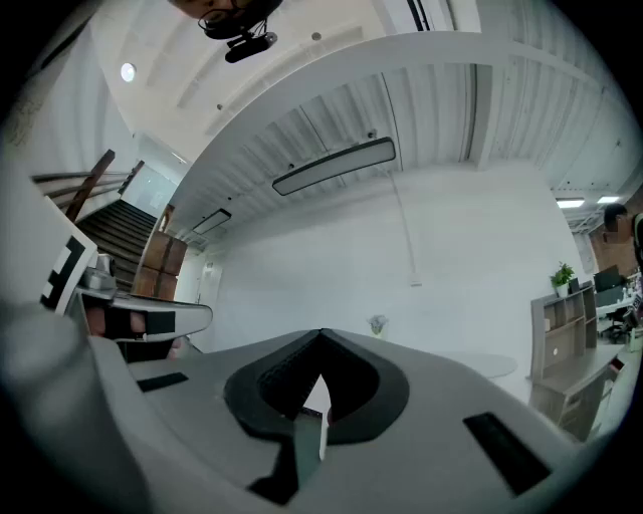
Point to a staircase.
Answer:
[121, 231]

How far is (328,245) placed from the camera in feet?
5.394

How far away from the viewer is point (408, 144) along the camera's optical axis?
120.3 centimetres

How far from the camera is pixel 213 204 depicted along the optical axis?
221.6 cm

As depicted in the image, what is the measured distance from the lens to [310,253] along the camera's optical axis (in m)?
1.713

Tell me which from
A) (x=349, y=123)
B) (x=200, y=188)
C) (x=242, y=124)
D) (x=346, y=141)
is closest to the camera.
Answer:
(x=242, y=124)

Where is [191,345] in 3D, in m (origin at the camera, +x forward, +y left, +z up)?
(2.213, 2.634, -1.855)

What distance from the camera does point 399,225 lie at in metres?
1.335

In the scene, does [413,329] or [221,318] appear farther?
[221,318]

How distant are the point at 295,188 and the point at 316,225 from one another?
0.534 m

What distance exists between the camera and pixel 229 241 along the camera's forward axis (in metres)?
2.869

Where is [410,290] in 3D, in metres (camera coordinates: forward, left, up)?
(1.094, -0.710, -0.291)

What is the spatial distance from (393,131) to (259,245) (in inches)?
88.49

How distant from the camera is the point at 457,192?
1141 millimetres

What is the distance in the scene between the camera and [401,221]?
52.73 inches

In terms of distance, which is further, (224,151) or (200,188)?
(200,188)

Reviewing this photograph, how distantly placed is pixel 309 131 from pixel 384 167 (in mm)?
904

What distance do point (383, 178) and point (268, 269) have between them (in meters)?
1.851
